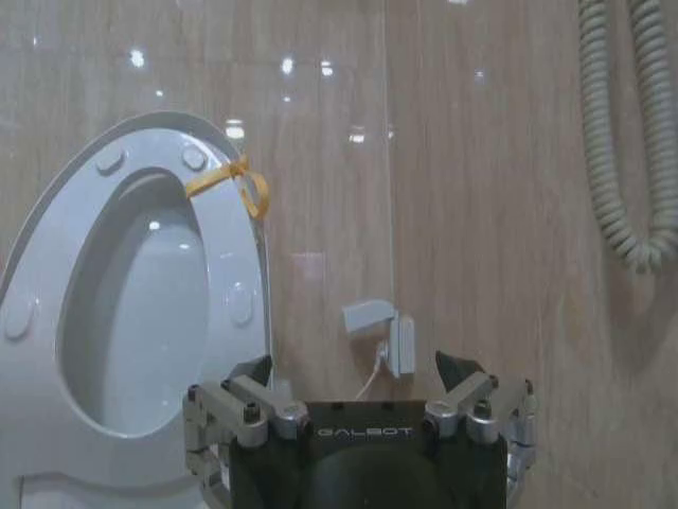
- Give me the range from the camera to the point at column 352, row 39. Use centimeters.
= 84.4
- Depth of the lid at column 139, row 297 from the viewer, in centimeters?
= 55.9
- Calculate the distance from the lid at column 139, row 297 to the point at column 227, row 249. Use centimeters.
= 18.0
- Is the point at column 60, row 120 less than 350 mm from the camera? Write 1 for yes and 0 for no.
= 0
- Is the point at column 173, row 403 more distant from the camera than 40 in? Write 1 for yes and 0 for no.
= 0
